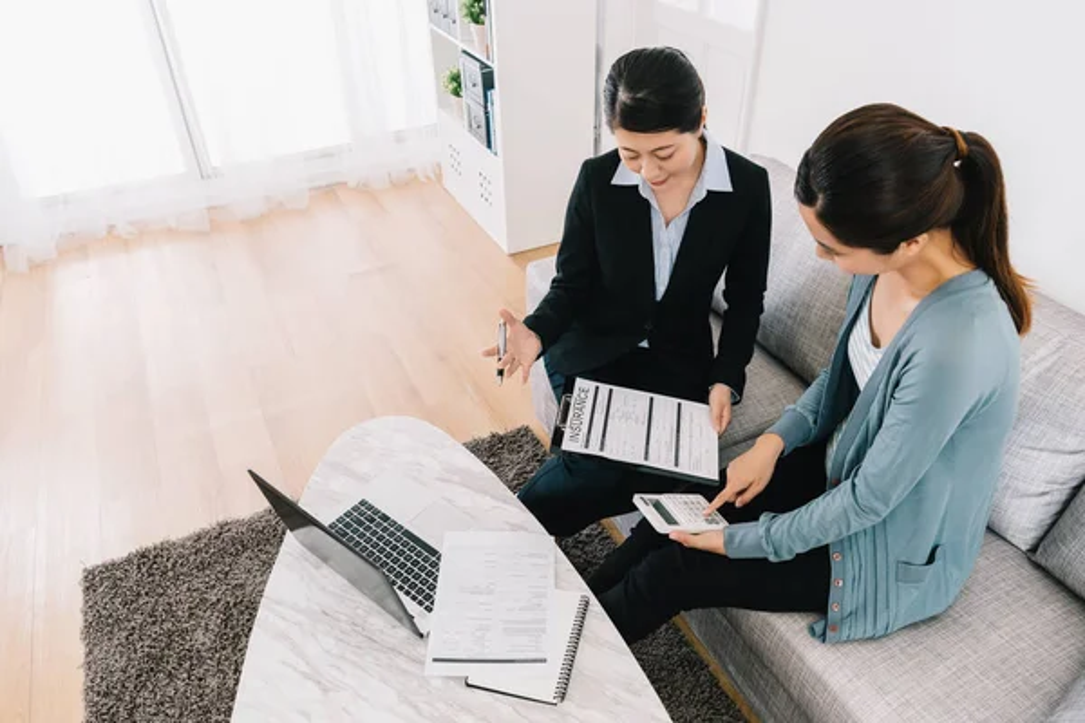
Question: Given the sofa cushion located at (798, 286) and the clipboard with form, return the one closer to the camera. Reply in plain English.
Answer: The clipboard with form.

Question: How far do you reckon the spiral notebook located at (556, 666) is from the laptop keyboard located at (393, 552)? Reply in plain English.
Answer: It comes to 0.35 m.

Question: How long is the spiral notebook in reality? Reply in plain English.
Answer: Approximately 0.19 m.

